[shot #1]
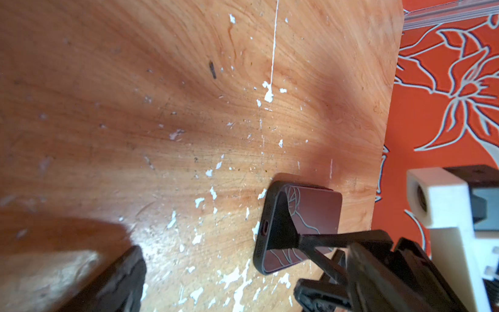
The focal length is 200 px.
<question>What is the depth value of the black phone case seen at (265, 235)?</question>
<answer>Approximately 17.7 centimetres.</answer>
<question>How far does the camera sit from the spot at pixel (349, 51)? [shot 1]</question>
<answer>Approximately 27.9 centimetres.</answer>
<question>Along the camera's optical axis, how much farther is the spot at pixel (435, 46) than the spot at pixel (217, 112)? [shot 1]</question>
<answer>Approximately 45.1 centimetres.</answer>
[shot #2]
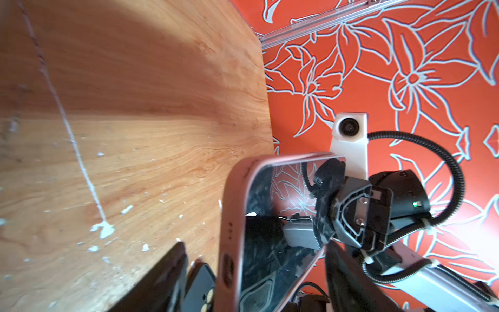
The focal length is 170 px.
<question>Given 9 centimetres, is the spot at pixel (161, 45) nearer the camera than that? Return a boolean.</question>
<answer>False</answer>
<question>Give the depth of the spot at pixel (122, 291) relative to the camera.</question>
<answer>Approximately 15.5 centimetres.</answer>
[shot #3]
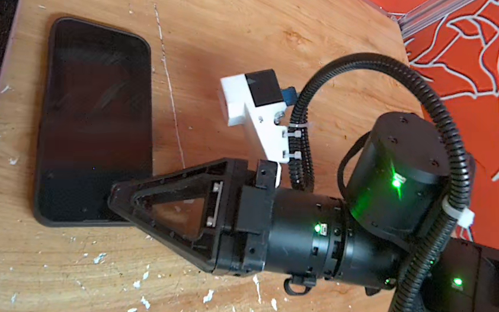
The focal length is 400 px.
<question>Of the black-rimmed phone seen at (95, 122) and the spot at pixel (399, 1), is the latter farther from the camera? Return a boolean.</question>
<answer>True</answer>
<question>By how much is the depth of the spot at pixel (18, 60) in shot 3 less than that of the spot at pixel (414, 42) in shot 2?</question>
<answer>23.9 centimetres.</answer>
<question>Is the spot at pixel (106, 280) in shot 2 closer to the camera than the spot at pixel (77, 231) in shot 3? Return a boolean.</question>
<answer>True</answer>
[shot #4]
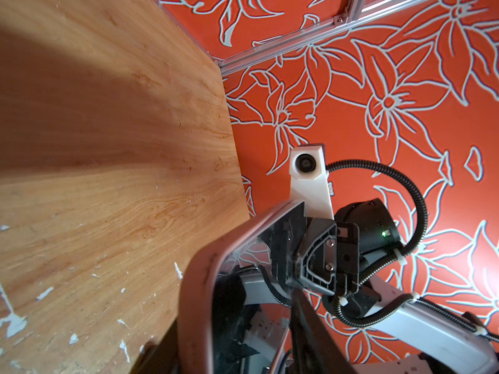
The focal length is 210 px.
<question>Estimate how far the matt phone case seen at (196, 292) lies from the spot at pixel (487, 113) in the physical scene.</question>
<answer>Approximately 82.2 centimetres.</answer>
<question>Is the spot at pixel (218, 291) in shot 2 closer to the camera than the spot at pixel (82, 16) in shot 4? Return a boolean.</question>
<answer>True</answer>
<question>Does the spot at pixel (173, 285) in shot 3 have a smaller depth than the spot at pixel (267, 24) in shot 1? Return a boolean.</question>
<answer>False</answer>
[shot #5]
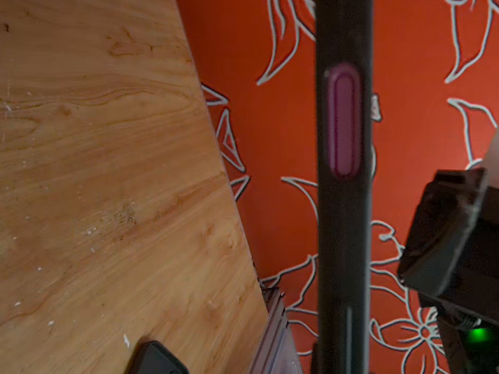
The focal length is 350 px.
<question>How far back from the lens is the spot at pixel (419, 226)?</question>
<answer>Approximately 18.8 centimetres.</answer>
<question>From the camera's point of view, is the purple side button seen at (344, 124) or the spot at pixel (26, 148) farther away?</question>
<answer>The spot at pixel (26, 148).</answer>
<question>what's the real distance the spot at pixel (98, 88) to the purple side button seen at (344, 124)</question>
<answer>Approximately 36.0 centimetres.</answer>
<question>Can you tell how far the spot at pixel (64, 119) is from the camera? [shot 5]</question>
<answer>Approximately 33.4 centimetres.</answer>
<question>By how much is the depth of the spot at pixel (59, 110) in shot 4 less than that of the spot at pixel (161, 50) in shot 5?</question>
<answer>30.9 centimetres.</answer>
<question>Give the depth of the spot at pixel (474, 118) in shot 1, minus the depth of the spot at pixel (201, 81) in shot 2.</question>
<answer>24.0 centimetres.</answer>
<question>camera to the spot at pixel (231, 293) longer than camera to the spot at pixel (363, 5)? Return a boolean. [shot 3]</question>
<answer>False</answer>
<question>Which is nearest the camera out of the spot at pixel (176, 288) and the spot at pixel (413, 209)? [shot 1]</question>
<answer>The spot at pixel (176, 288).</answer>
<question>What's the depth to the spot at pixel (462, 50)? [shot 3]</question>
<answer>Approximately 77.5 centimetres.</answer>
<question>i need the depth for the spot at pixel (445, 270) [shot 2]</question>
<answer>Approximately 26.8 centimetres.</answer>
